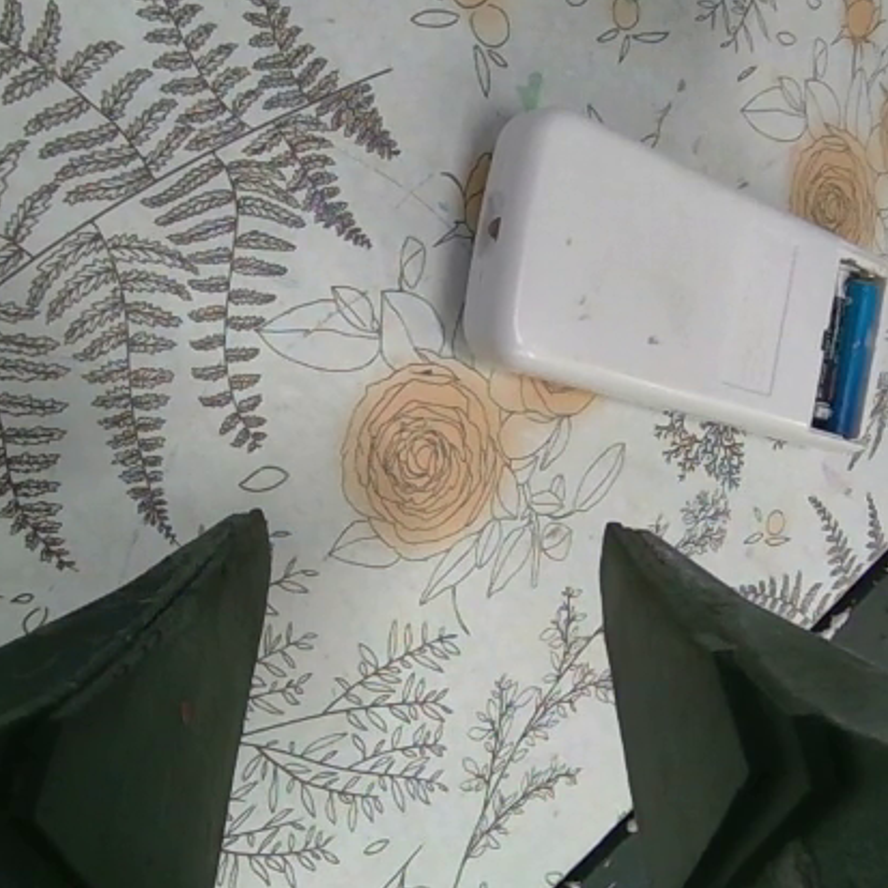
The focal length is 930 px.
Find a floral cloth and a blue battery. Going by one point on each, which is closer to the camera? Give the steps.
Floral cloth: at (11, 203), depth ≈ 14.8 cm
Blue battery: at (858, 289), depth ≈ 24.8 cm
Compare the depths: 14.8 < 24.8
Closer: floral cloth
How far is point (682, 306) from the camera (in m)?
0.205
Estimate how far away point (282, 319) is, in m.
0.174
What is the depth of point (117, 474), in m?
0.161
